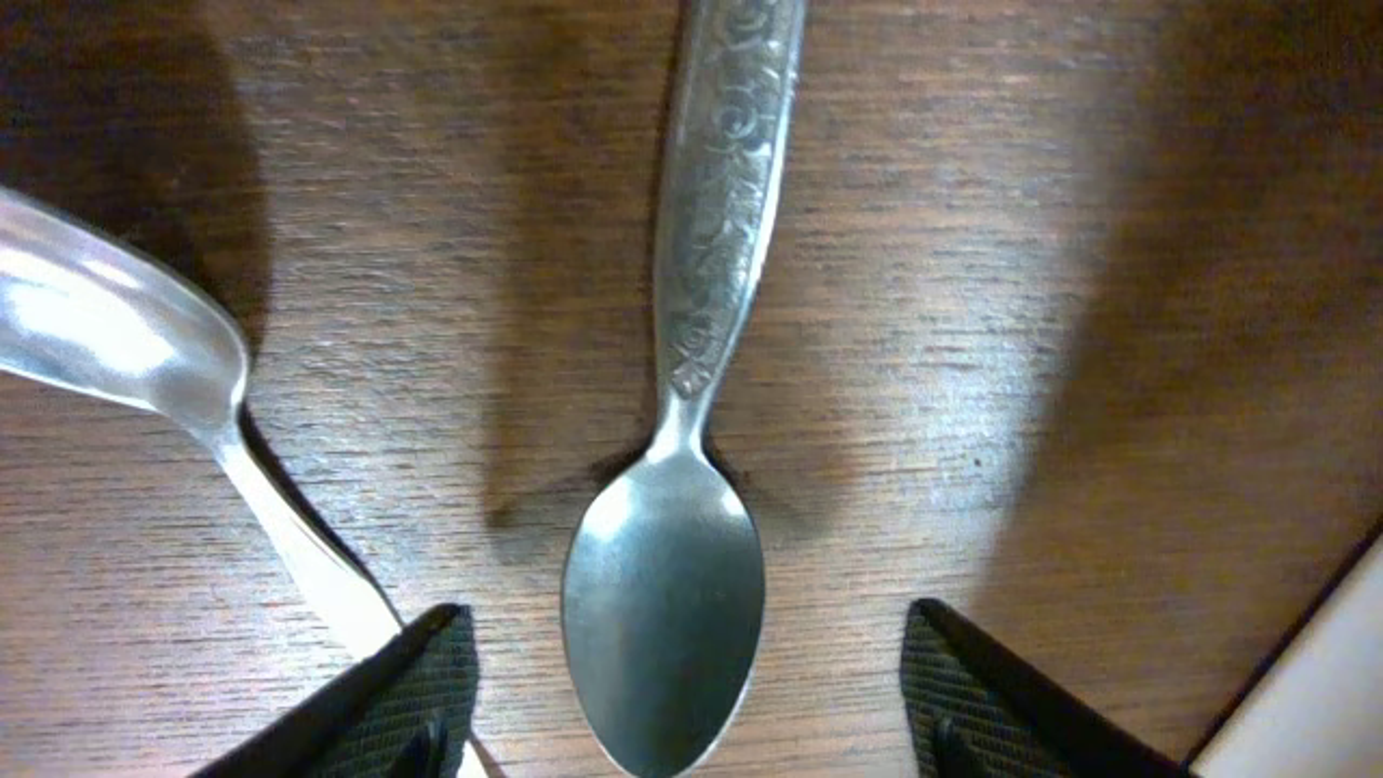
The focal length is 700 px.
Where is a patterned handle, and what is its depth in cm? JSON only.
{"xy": [737, 78], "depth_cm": 7.0}
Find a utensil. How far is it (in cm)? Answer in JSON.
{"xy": [664, 562], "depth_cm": 9.6}
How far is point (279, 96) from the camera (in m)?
0.069
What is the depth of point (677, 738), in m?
0.103
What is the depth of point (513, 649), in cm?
11.8
